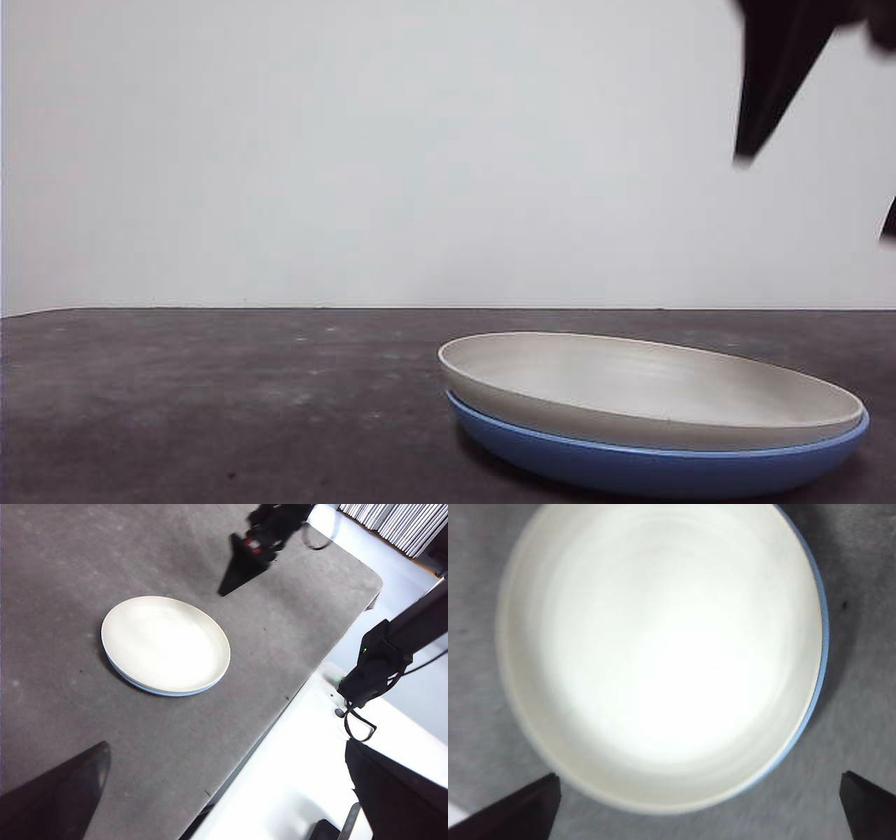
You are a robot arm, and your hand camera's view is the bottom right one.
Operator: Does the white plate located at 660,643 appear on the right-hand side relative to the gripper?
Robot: no
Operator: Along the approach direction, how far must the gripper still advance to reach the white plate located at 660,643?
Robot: about 14.1 centimeters
